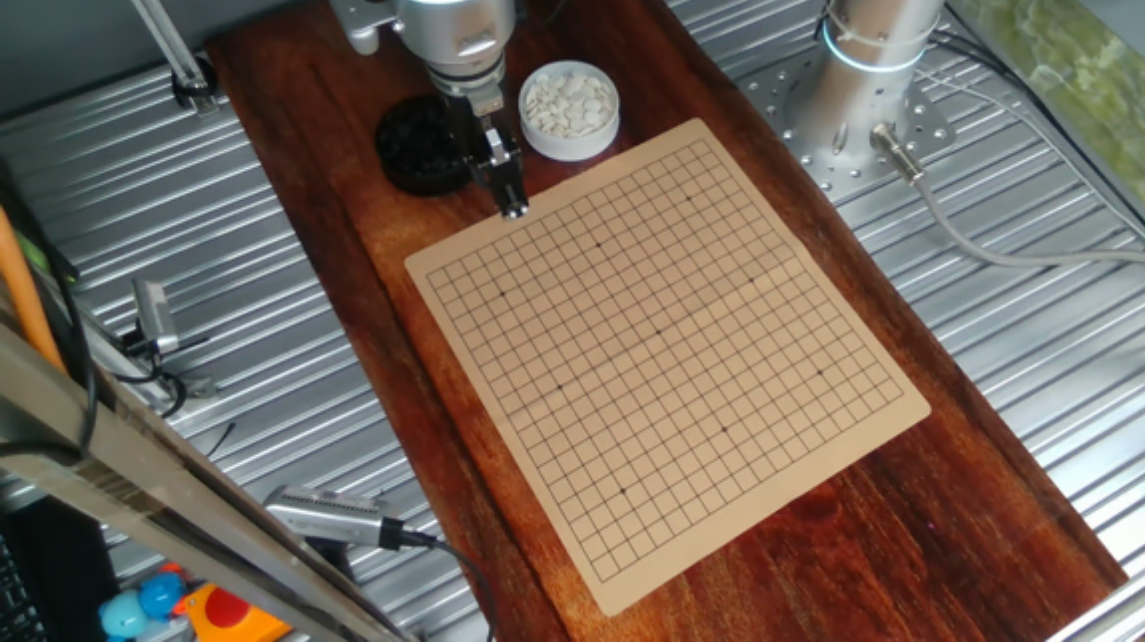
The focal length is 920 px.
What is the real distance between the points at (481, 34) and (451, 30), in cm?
2.6
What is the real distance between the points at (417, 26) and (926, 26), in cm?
59.6
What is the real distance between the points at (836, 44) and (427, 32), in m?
0.55
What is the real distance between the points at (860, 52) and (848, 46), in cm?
1.6
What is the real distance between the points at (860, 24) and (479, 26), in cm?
49.5
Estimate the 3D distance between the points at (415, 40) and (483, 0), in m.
0.07
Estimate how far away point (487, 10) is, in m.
0.71
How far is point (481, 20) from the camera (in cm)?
71.0
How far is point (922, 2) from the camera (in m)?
0.98
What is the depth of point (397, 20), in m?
0.72
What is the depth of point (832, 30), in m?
1.08
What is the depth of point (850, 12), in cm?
102.8
